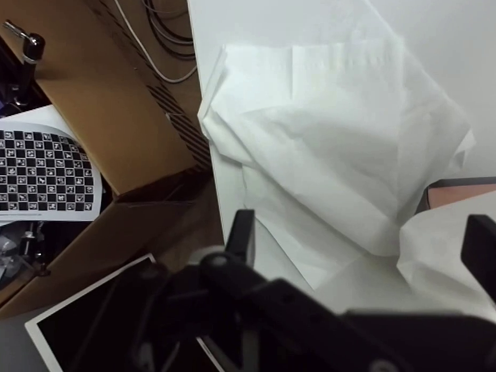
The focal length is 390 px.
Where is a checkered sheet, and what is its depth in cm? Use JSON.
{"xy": [24, 170], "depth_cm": 83.0}
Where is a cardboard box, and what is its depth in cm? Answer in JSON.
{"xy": [100, 79], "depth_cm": 92.5}
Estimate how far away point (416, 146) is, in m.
0.354
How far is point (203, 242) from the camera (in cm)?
131.5
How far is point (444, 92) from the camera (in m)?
0.340
